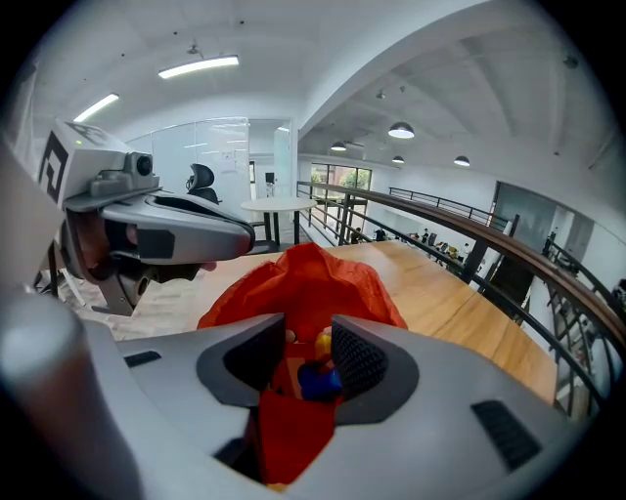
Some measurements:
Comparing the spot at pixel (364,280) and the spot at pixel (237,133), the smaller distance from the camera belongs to the spot at pixel (364,280).
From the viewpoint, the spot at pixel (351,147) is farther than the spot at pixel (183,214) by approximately 499 cm.
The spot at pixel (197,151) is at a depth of 242 cm.
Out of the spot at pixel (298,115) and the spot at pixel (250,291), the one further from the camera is the spot at pixel (298,115).
